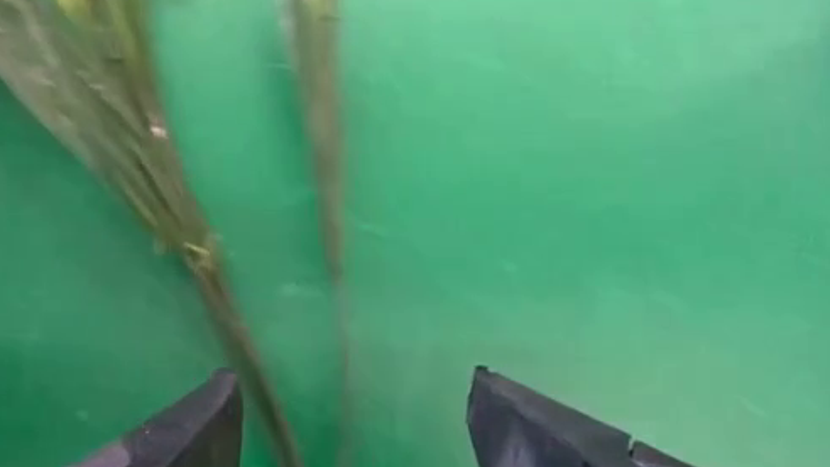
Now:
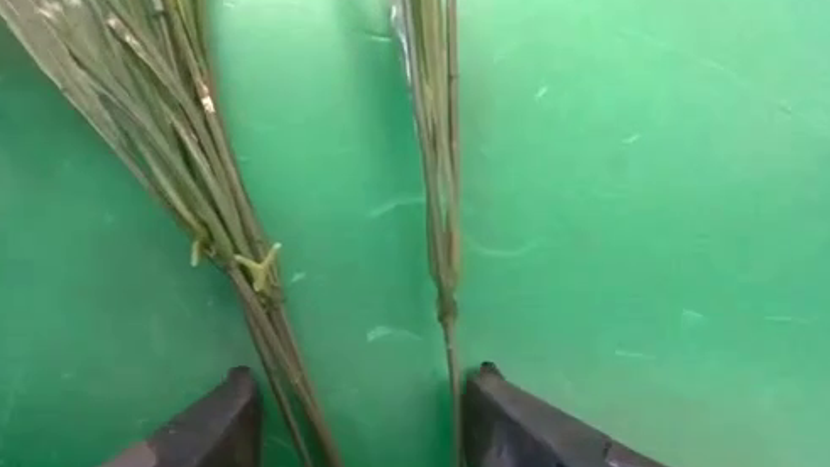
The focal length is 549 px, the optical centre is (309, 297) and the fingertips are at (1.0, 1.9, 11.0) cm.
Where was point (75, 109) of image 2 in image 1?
[62, 145]
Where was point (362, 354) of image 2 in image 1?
[283, 305]
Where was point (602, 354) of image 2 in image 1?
[467, 309]
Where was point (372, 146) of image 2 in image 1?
[285, 153]
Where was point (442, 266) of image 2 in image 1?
[330, 249]
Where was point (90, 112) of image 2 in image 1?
[75, 149]
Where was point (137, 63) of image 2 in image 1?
[103, 104]
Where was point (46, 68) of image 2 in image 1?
[39, 116]
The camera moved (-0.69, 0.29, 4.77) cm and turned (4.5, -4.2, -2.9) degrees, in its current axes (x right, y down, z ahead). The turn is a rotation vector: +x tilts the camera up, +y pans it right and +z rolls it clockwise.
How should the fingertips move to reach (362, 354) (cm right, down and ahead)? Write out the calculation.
In image 1: (283, 305)
Lens distortion: small
Without the rotation = (283, 305) rotated by (-4.5, 4.2, 2.9) degrees = (322, 348)
Disparity in x = 322 - 362 = -40 px
Pixels from centre = 322 - 309 = 13 px
Depth = (focal length * move right - pixels from centre * move ahead) / disparity = (549 * (-0.69) - 13 * 4.77) / (-40) = (-378.81 - 62.01) / (-40) = -440.82 / (-40) = 11.0 cm
Right of the camera = (x - centre x) * depth / focal length = (362 - 309) * 11.0 / 549 = 1.1 cm
Down from the camera = (y - centre y) * depth / focal length = (354 - 297) * 11.0 / 549 = 1.1 cm
From the fingertips = (right, down, depth) - fingertips = (1.1, 1.1, 11.0) - (1.0, 1.9, 11.0) = (0.1, -0.8, 0.0) cm
If I closed now, would that point be between the fingertips? yes
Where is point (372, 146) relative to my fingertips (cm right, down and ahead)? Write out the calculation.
In image 1: (285, 153)
Lens distortion: small
Without the rotation = (285, 153) rotated by (-4.5, 4.2, 2.9) degrees = (331, 198)
Disparity in y = 198 - 146 = 52 px
Pixels from centre = 198 - 297 = -99 px
Depth = (focal length * move down - pixels from centre * move ahead) / disparity = (549 * 0.29 - (-99) * 4.77) / 52 = (159.21 - (-472.23)) / 52 = 631.44 / 52 = 12.1 cm
Right of the camera = (x - centre x) * depth / focal length = (372 - 309) * 12.1 / 549 = 1.4 cm
Down from the camera = (y - centre y) * depth / focal length = (146 - 297) * 12.1 / 549 = -3.3 cm
From the fingertips = (right, down, depth) - fingertips = (1.4, -3.3, 12.1) - (1.0, 1.9, 11.0) = (0.4, -5.2, 1.1) cm
If I closed now, would that point be between the fingertips? no
